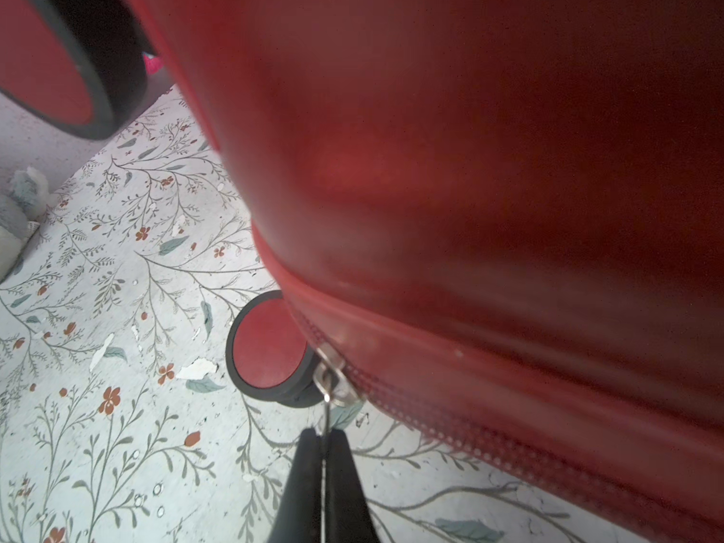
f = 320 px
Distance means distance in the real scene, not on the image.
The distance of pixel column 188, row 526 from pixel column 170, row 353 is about 4.3 inches.
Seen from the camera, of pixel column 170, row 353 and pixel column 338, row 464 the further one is pixel column 170, row 353.
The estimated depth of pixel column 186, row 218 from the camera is 12.4 inches.
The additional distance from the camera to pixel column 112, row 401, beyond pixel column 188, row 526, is 1.9 inches.
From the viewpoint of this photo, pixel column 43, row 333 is 10.5 inches away.
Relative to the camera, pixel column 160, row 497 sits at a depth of 7.1 inches.
